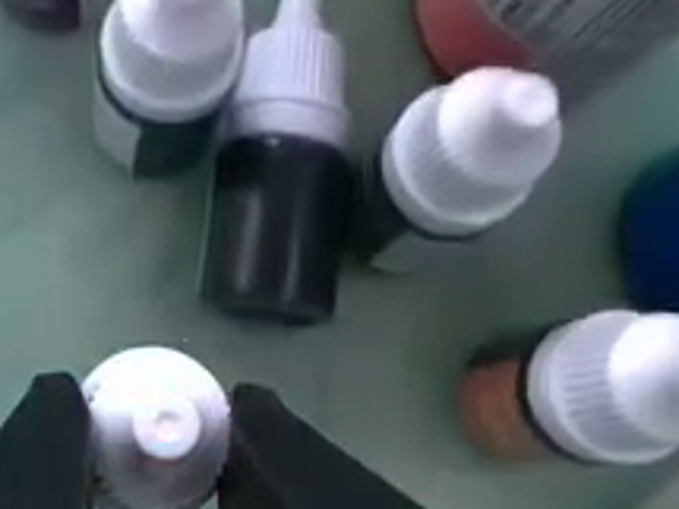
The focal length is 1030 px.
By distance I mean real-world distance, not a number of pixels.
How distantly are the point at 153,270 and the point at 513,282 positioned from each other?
0.055 meters

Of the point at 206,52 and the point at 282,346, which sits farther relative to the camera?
the point at 282,346

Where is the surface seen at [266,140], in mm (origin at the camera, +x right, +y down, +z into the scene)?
(-10, -15, 137)

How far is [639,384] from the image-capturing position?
0.394 ft

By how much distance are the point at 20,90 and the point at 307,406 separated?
6.5 centimetres

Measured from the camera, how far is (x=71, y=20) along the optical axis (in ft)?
0.502

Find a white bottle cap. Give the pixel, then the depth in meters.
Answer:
(156, 434), 0.096 meters

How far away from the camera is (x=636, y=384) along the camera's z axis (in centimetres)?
12.0

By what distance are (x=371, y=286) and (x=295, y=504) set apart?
8.4 cm

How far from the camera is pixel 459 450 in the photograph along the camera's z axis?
0.519 feet

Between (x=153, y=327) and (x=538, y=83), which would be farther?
(x=153, y=327)

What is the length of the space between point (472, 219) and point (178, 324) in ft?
0.155

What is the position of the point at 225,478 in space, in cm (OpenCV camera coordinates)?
(-1.1, 2.1, 9.5)

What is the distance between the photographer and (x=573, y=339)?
128 mm

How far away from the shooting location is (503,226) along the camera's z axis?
0.550 ft

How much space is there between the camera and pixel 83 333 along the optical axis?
0.148 metres

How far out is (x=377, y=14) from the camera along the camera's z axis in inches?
6.75
